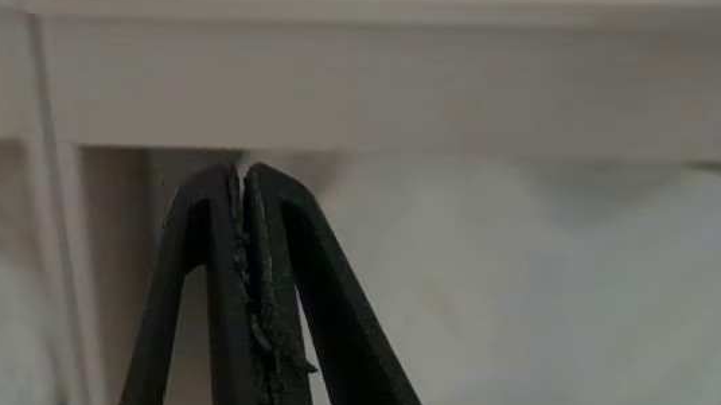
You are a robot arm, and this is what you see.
Tell which is farther away: the point at 566,148 or the point at 515,206. Use a full sentence.
Comparing the point at 566,148 with the point at 515,206, the object at greater depth is the point at 515,206.
Estimate how far from the lens the point at 441,283 is. Measure in mm. Use a full sentence.
Seen from the camera, the point at 441,283 lies at a depth of 725 mm.
I need to know if the point at 611,280 is closer than 500 mm to the camera. (yes/no)
No.
Depth to the point at 291,38, please. Measure in mm. Use a full sentence.
From the viewpoint of this photo, the point at 291,38 is 472 mm away.
If you measured straight from the point at 515,206 to the point at 291,38 with a ruler, what would you get? Measure in mm. Use a full sentence.
The Euclidean distance from the point at 515,206 to the point at 291,38 measures 283 mm.
What depth would a depth sensor at the camera report for the point at 614,32? Measure in mm. Use a full sentence.
Seen from the camera, the point at 614,32 lies at a depth of 489 mm.
Find the real distance, not the image one, between the point at 614,32 and the point at 566,148. Measure in mm. Use a full sentence.
From the point at 614,32 to the point at 566,148 it is 76 mm.
Give me the depth of the point at 463,65. Measure in mm. Tell me briefly.
The point at 463,65 is at a depth of 494 mm.
